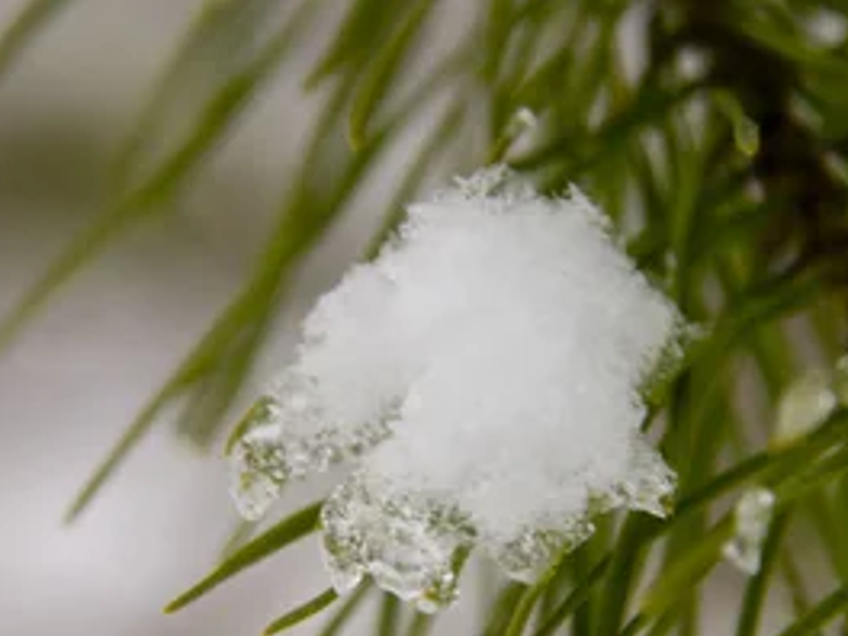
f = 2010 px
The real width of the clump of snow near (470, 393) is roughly 2.2 cm.
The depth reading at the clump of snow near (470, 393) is 9.8 cm.
